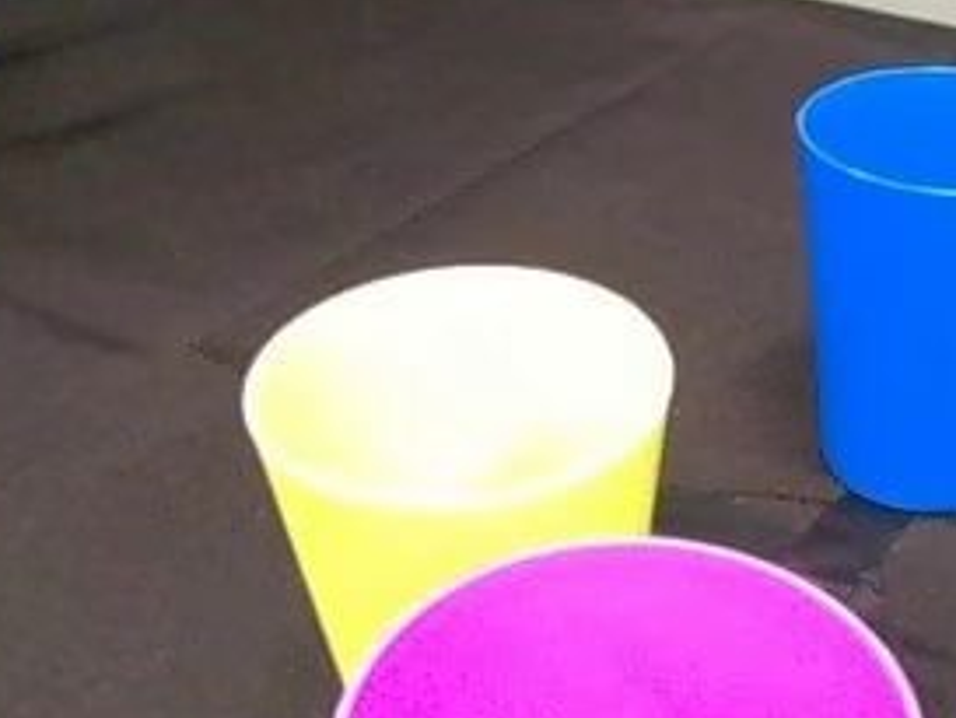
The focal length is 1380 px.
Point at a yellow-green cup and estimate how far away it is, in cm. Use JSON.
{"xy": [453, 418], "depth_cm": 23.6}
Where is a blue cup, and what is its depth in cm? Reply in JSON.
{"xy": [943, 285], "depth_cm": 26.3}
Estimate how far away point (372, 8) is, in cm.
59.7
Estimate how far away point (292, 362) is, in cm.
21.5
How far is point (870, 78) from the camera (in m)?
0.300
